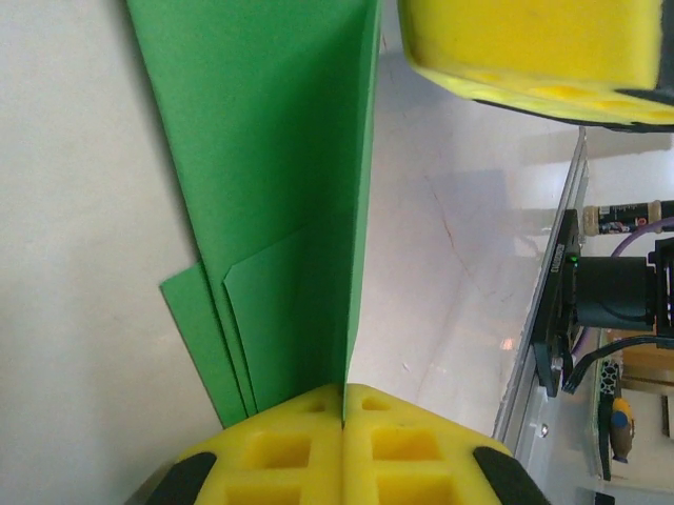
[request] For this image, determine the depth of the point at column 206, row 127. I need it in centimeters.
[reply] 7.2 centimetres
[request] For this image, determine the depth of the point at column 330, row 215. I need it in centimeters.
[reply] 9.7 centimetres
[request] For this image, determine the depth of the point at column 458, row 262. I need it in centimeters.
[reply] 17.7 centimetres
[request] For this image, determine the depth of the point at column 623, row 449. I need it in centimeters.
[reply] 60.7 centimetres
